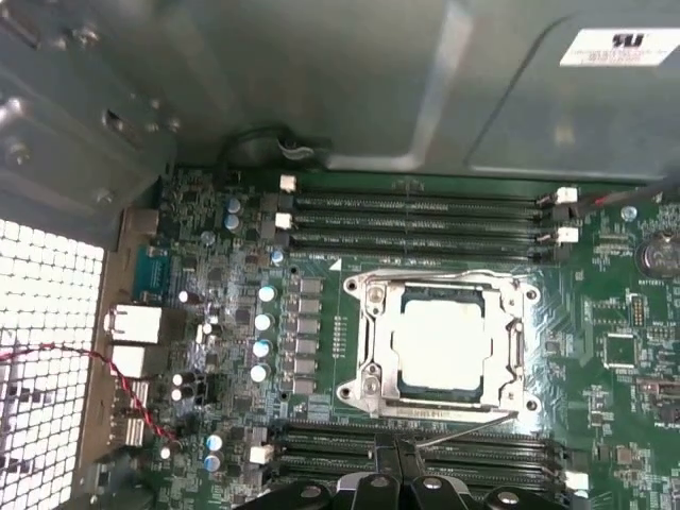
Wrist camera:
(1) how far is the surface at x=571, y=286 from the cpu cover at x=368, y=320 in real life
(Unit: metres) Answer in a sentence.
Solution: In the real scene, the cpu cover at x=368, y=320 and the surface at x=571, y=286 are separated by 0.108 metres, point to point.
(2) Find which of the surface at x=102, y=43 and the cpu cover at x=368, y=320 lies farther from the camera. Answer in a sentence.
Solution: Between the cpu cover at x=368, y=320 and the surface at x=102, y=43, the one that lies farther from the camera is the cpu cover at x=368, y=320.
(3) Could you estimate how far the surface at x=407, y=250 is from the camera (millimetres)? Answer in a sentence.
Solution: The distance from the camera to the surface at x=407, y=250 is 226 millimetres.
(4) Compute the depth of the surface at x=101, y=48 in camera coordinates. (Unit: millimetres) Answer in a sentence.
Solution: The surface at x=101, y=48 has a depth from the camera of 138 millimetres.
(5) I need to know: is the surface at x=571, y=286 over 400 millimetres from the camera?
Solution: No.
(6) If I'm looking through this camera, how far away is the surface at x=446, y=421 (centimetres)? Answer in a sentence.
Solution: From the viewpoint of this photo, the surface at x=446, y=421 is 21.1 centimetres away.
